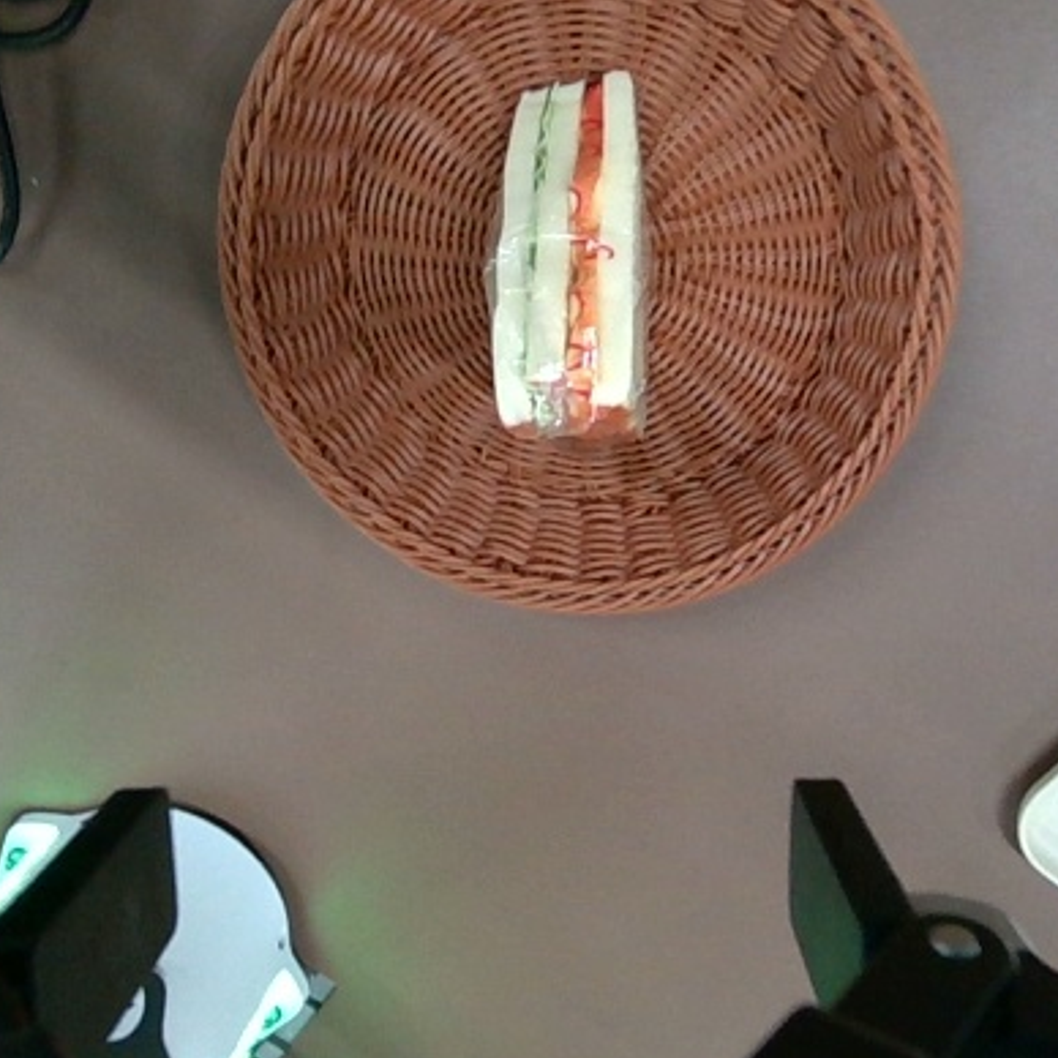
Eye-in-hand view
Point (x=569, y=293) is 10.1 cm above the table.
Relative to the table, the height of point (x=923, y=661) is 0.0 cm.
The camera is 47.0 cm above the table.
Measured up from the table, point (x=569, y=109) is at 3.9 cm.
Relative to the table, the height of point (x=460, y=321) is 1.5 cm.
